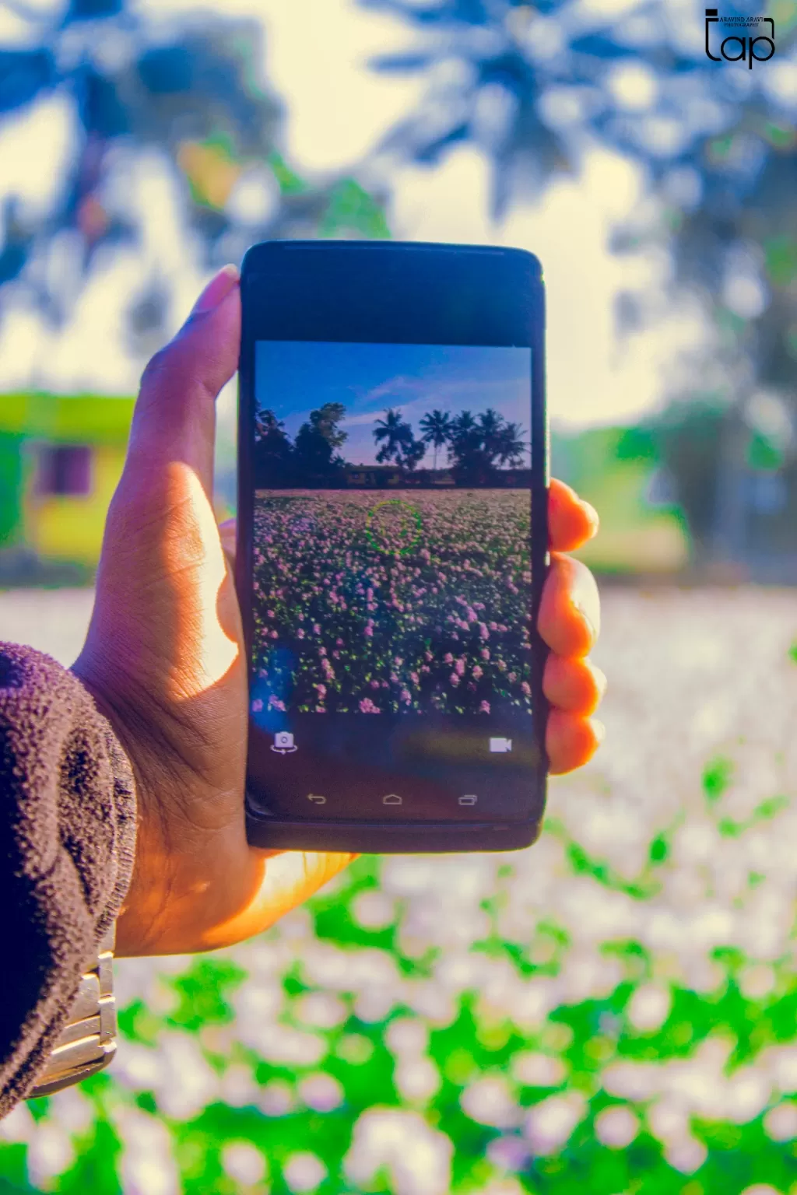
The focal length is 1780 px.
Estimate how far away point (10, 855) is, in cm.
32.3
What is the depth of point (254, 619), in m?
0.42
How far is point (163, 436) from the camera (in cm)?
40.7
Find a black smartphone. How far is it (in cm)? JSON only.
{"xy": [394, 546], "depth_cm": 41.4}
